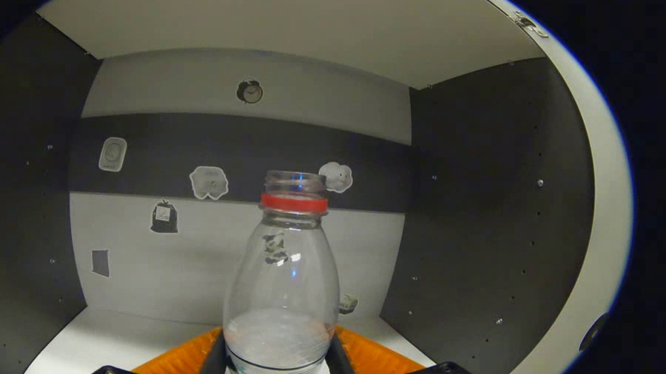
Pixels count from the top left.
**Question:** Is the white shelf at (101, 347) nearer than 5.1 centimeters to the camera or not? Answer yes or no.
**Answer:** no

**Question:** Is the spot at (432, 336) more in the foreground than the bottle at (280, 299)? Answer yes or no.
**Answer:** no

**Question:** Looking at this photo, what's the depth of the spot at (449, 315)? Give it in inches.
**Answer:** around 9 inches

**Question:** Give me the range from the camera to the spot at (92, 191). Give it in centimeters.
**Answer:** around 18 centimeters

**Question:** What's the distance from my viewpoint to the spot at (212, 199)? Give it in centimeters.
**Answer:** around 24 centimeters

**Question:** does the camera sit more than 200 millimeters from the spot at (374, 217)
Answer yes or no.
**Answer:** yes

